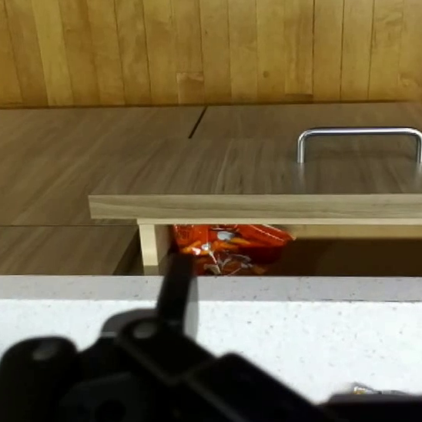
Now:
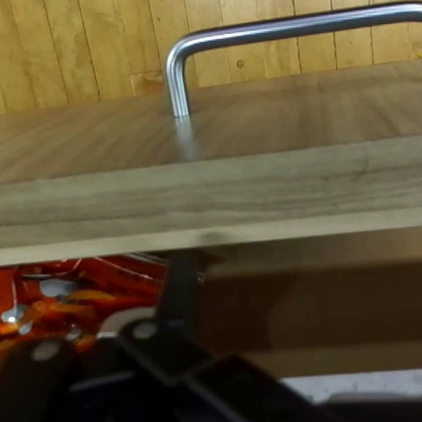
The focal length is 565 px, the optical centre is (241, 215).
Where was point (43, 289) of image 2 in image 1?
[218, 235]
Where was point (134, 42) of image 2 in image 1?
[184, 48]
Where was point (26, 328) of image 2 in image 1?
[211, 253]
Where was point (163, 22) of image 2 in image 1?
[209, 35]
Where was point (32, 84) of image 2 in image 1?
[96, 71]
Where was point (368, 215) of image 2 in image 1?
[386, 220]
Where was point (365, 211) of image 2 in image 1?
[385, 218]
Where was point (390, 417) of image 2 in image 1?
on the gripper
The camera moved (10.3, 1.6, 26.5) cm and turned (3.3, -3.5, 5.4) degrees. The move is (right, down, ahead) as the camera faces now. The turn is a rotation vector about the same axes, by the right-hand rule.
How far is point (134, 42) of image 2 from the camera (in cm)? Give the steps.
In image 1: (184, 48)
Lens distortion: small
Corrected for the turn = (184, 48) rotated by (-3.3, 3.5, -5.4) degrees = (206, 88)
Parallax in x = 206 - 134 = 72 px
Pixels from centre = 206 - 241 = -35 px
Depth = (focal length · move right - pixels from centre · move ahead) / parallax = (565 · 10.3 - (-35) · 26.5) / 72 = (5819.5 - (-927.5)) / 72 = 6747 / 72 = 93.7 cm
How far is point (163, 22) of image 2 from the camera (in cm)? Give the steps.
In image 1: (209, 35)
Lens distortion: small
Corrected for the turn = (209, 35) rotated by (-3.3, 3.5, -5.4) degrees = (229, 73)
Parallax in x = 229 - 163 = 66 px
Pixels from centre = 229 - 241 = -12 px
Depth = (focal length · move right - pixels from centre · move ahead) / parallax = (565 · 10.3 - (-12) · 26.5) / 66 = (5819.5 - (-318)) / 66 = 6137.5 / 66 = 93.0 cm
